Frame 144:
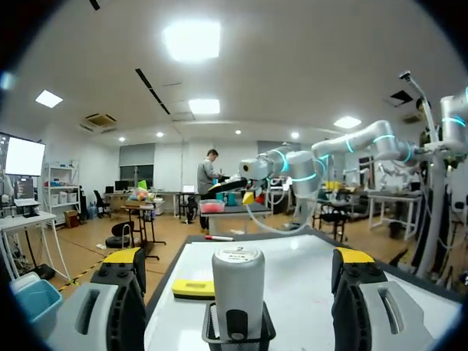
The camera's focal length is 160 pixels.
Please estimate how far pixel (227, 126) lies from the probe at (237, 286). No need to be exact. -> ~4.3 m
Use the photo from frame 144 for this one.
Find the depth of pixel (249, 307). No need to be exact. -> ~0.1 m
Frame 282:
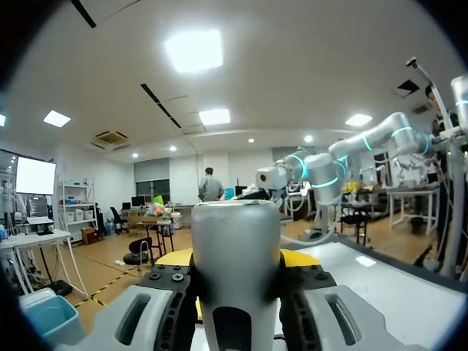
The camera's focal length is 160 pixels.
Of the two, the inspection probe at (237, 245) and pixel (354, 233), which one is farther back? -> pixel (354, 233)
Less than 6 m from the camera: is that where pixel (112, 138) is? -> yep
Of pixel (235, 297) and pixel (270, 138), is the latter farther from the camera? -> yep
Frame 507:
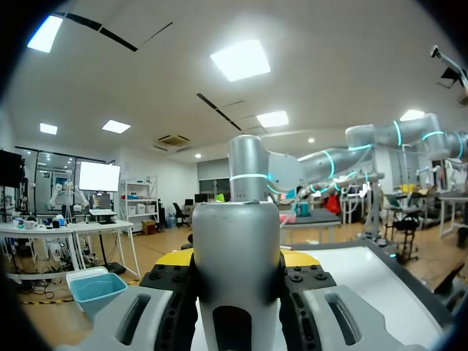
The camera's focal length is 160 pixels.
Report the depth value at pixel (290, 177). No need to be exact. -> ~0.5 m
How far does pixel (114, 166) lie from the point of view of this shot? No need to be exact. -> ~1.7 m
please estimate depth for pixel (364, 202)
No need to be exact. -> ~3.6 m
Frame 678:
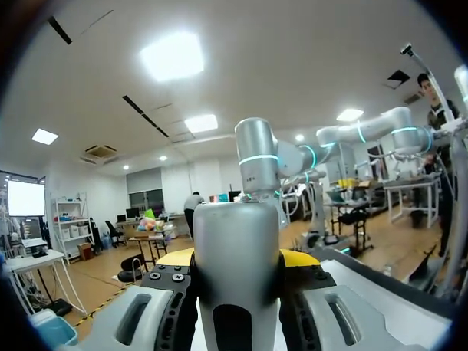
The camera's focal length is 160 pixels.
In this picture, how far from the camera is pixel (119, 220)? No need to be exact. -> ~4.5 m
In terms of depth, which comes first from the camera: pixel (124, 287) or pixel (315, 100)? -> pixel (124, 287)
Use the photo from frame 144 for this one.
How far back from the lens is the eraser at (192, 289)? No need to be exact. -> ~0.3 m
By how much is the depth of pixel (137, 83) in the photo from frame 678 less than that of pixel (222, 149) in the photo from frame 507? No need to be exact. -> 3.4 m
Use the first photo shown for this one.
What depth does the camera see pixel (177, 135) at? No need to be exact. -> ~4.6 m
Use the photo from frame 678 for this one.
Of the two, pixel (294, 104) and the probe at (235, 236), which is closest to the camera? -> the probe at (235, 236)
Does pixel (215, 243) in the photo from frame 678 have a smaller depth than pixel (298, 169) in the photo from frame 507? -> yep
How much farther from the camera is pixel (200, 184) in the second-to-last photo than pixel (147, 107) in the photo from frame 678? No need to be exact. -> 4.0 m
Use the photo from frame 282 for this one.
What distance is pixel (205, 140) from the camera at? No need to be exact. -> ~4.3 m
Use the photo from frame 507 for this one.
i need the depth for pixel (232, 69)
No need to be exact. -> ~1.7 m
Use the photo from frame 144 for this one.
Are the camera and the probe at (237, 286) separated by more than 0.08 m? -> yep
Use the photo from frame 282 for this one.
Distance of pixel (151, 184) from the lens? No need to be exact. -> ~5.2 m
